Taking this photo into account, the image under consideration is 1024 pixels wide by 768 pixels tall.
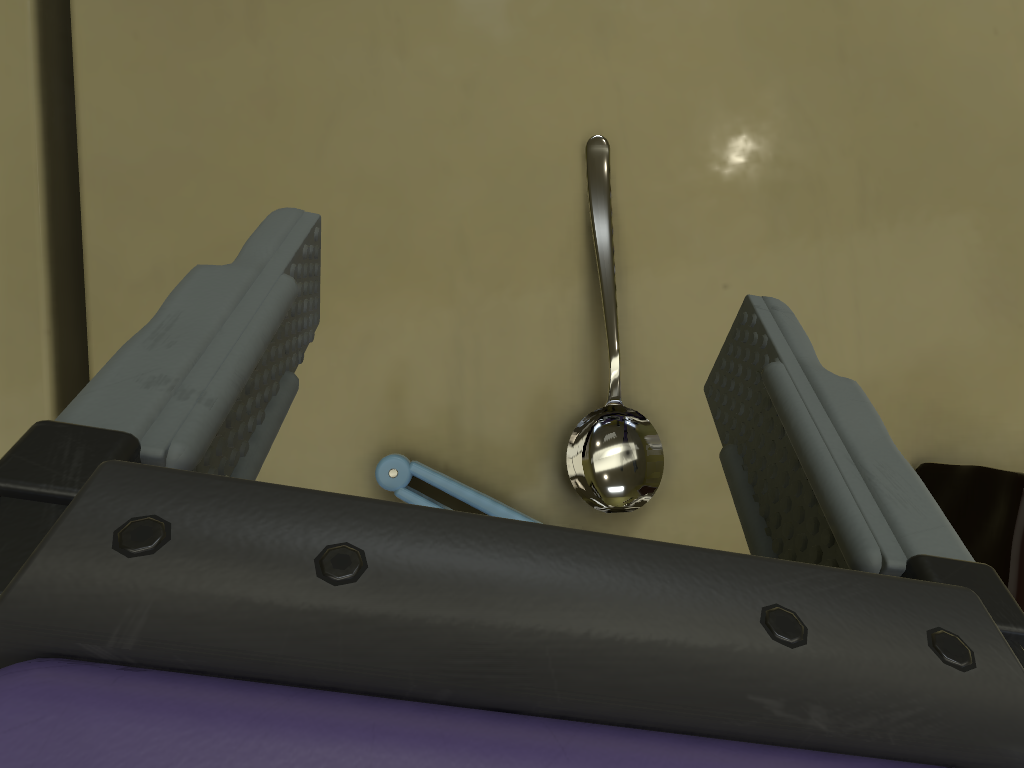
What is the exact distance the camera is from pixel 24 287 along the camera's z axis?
28.7cm

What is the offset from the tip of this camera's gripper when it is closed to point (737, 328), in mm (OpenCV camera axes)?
(47, 5, -3)

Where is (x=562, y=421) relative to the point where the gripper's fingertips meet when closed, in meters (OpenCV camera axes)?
(0.020, 0.035, 0.155)

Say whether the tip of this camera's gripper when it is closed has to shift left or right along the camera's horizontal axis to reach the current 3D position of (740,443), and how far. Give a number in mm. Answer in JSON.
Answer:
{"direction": "right", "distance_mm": 45}

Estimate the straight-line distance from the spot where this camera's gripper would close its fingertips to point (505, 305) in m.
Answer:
0.157

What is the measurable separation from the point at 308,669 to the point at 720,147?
0.326m

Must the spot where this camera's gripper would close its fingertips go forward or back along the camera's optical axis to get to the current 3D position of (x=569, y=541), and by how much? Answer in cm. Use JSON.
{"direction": "back", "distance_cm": 8.5}

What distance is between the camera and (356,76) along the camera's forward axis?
0.306m

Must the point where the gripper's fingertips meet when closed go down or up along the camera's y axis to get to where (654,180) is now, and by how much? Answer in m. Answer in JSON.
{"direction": "up", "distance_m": 0.081}

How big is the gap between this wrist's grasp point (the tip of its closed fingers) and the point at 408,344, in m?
0.158

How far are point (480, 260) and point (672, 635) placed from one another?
261 mm

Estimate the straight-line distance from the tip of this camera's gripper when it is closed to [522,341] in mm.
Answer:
155

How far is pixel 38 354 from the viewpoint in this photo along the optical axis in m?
0.286

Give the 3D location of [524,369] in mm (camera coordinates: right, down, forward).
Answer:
(6, -7, 307)

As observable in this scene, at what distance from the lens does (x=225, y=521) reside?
6.2 cm

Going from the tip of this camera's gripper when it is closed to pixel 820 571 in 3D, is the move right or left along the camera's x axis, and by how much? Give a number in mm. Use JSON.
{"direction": "right", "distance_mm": 30}

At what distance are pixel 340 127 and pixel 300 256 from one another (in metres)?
0.203

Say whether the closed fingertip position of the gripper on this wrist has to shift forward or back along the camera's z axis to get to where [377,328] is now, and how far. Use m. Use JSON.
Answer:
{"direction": "forward", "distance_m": 0.149}

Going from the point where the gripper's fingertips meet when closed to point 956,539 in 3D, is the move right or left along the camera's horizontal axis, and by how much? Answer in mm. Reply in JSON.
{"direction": "right", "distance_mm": 60}

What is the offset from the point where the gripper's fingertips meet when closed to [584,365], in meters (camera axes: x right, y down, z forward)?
(0.031, 0.009, 0.158)
